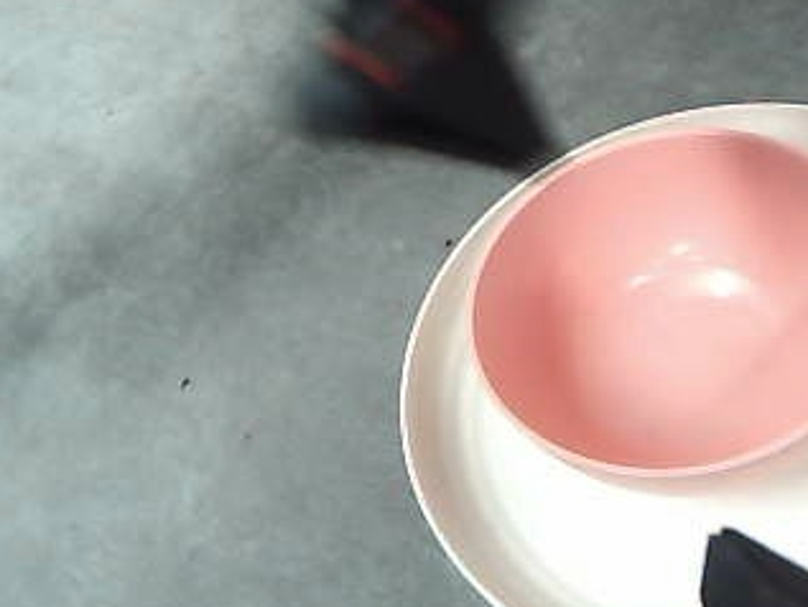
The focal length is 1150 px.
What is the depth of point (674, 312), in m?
0.39
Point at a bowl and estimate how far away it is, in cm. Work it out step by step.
Pixel: (681, 307)
Edges: (683, 131), (683, 473)
Span in pixels = 473 - 131 = 342 px
Physical span: about 10.8 cm
Distance from the camera = focal length * physical span / span in pixels = 1150 * 10.8 / 342 = 36.3 cm
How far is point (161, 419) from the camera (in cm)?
47.0
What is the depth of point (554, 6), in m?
0.50
